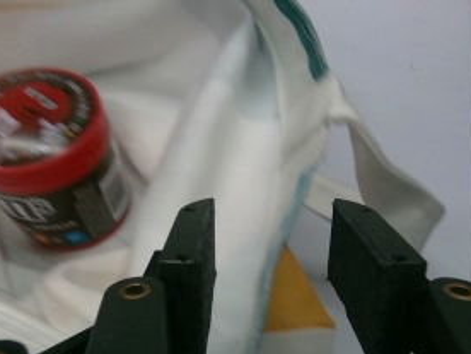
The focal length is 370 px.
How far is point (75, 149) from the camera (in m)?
0.153
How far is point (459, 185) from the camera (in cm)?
24.7
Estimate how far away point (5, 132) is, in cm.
15.1
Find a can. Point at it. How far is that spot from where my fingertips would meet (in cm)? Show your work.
Where the fingertips would meet: at (270, 233), depth ≈ 11.2 cm
Can: at (34, 149), depth ≈ 14.8 cm
Ahead = object depth - fingertip depth = 14.8 - 11.2 = 3.6 cm
Right of the fingertips ≈ -9.2 cm
Down from the fingertips ≈ -3.1 cm
Total distance = √(ahead² + right² + down²) = √(3.6² + (-9.2)² + (-3.1)²) = 10.4 cm
